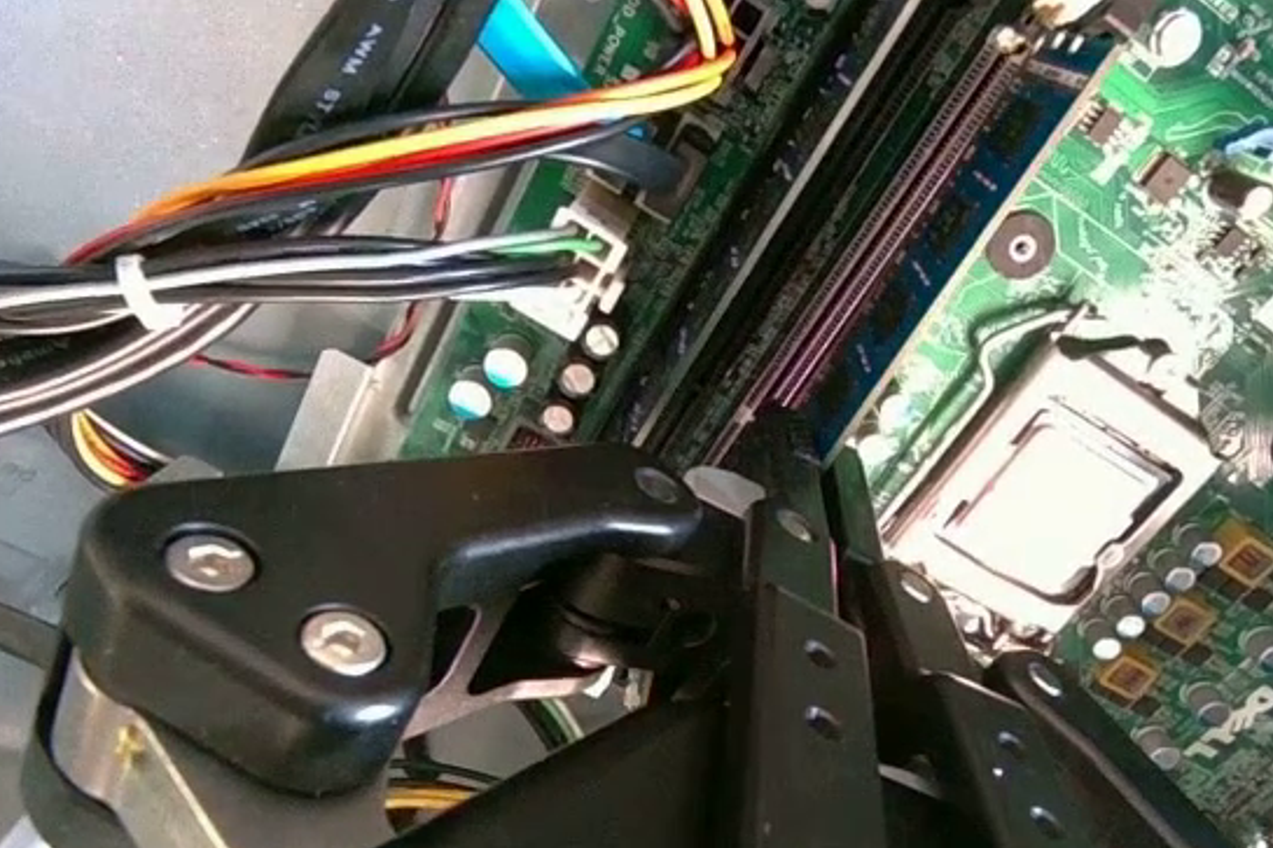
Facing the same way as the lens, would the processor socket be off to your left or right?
right
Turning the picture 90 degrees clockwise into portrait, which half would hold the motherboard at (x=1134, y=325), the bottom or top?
bottom
